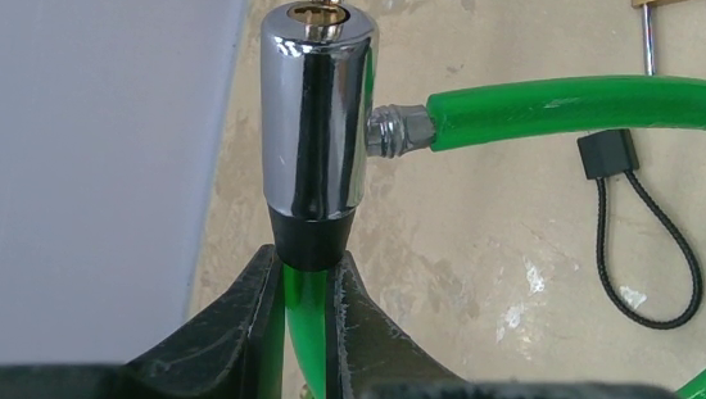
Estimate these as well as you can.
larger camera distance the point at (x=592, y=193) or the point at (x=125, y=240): point at (x=125, y=240)
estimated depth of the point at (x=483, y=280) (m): 0.467
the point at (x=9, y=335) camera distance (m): 0.649
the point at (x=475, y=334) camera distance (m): 0.472
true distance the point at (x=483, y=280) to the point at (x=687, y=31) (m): 0.236
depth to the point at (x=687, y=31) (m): 0.367
